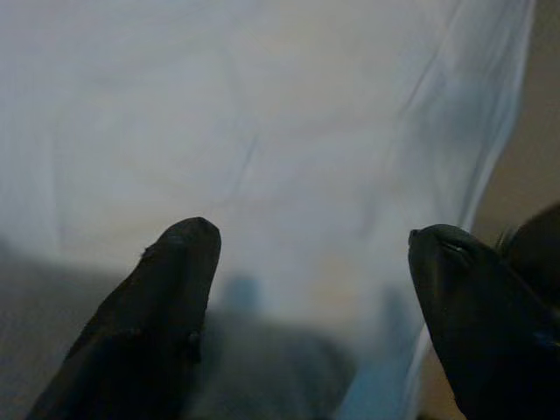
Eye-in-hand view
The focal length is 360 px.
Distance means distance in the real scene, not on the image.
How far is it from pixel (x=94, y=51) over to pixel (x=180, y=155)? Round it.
11 cm

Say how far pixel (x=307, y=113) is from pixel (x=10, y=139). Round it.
18 cm

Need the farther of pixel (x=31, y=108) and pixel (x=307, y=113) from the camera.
pixel (x=31, y=108)

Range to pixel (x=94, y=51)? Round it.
23 cm

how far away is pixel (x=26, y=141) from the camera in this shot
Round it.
21 cm

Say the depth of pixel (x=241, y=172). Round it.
18 cm

